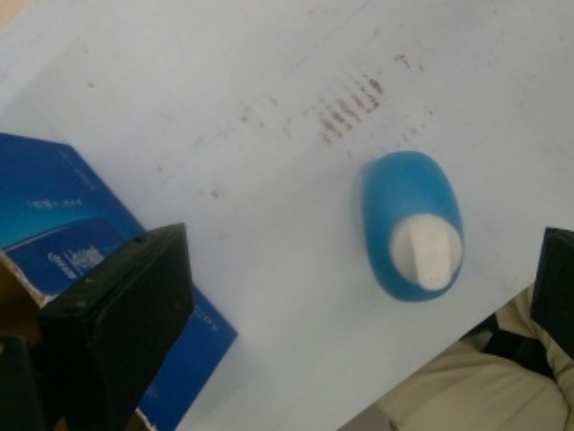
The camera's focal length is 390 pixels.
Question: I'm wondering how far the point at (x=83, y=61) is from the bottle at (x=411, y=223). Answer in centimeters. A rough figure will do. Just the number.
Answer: 36

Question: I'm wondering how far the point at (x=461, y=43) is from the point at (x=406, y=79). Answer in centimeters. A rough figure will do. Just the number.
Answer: 6

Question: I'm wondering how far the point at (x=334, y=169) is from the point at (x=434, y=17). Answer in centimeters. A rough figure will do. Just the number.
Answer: 17

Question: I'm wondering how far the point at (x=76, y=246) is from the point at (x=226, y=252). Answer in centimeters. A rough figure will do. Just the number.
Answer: 13

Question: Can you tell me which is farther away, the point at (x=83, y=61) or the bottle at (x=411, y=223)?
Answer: point at (x=83, y=61)

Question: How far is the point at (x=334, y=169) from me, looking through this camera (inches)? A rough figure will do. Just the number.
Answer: 15

